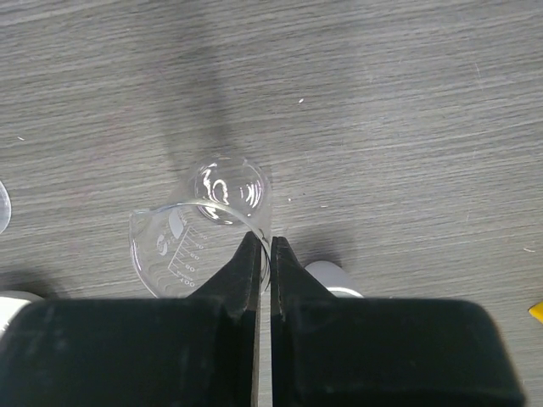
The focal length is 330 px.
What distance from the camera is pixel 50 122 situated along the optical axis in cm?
17.7

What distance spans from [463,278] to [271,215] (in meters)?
0.14

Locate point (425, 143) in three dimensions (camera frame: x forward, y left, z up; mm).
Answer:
(186, -86, 34)

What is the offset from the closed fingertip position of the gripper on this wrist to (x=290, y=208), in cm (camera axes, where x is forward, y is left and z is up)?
(5.3, -1.4, 1.5)

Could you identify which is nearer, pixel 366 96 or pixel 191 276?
pixel 366 96

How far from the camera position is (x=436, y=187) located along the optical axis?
19.8 cm

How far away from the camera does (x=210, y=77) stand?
0.17 m

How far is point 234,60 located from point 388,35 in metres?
0.08

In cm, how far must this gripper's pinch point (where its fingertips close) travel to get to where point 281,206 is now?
5.5

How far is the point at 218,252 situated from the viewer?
0.21 meters

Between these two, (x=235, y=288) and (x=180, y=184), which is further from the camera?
(x=180, y=184)

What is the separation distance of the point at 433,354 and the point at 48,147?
8.33 inches

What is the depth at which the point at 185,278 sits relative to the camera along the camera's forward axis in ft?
0.71

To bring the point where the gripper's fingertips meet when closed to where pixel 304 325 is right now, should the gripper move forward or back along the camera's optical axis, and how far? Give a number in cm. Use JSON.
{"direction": "back", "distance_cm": 11.7}

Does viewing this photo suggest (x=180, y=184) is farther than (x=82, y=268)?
No

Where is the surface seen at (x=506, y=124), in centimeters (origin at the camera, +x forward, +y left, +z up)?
(18.2, -12.9, 4.4)

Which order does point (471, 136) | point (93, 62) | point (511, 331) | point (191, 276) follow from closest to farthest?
1. point (93, 62)
2. point (471, 136)
3. point (191, 276)
4. point (511, 331)

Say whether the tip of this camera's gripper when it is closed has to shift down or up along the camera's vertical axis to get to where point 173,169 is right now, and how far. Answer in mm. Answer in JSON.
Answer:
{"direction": "up", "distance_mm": 37}

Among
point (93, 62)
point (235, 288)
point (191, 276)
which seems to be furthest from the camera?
point (191, 276)

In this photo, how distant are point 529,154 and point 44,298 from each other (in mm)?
325

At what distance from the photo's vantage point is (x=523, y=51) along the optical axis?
166mm

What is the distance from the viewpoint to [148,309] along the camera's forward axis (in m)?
0.03

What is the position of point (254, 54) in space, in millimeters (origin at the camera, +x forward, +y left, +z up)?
(164, 9, 74)

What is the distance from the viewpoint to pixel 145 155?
0.19 metres

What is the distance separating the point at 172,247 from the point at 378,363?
0.20 m

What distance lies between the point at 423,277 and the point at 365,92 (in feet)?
0.44

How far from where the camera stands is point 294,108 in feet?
0.58
